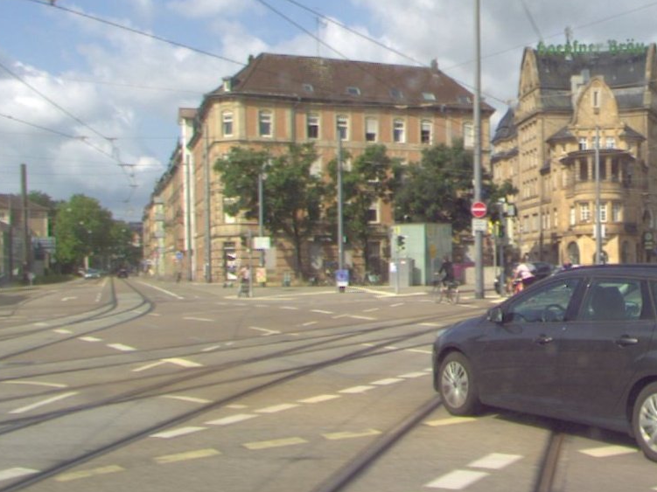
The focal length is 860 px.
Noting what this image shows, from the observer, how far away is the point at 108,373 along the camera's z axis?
13.2 metres

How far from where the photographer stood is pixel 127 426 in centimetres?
864

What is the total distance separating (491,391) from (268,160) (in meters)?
70.1

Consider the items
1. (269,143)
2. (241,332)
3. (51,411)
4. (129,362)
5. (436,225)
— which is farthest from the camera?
(269,143)

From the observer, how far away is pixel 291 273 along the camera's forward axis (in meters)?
77.0

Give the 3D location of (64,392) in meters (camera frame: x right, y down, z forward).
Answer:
(-3.08, 1.71, 11.29)

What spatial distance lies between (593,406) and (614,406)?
0.62 ft

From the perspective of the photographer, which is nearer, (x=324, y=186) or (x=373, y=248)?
(x=324, y=186)

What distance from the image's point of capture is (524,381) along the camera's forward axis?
7.23 metres

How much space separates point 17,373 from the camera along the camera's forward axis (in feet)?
44.7

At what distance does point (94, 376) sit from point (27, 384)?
3.25 feet

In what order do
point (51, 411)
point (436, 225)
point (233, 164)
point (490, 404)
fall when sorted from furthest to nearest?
point (233, 164) > point (436, 225) > point (51, 411) > point (490, 404)

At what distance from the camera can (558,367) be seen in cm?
681

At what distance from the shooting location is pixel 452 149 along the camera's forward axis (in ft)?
228

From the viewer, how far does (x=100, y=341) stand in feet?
61.4

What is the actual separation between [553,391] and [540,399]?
9.9 inches

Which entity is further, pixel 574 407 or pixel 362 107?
pixel 362 107

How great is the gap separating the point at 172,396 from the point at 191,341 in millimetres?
7962

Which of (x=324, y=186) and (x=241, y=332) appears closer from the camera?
(x=241, y=332)

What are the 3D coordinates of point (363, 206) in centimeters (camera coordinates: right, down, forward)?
(328, -338, 7870)

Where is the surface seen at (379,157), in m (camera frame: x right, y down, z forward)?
(4.16, -6.83, 69.92)

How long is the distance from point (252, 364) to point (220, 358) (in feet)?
4.36

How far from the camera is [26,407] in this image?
1029 centimetres
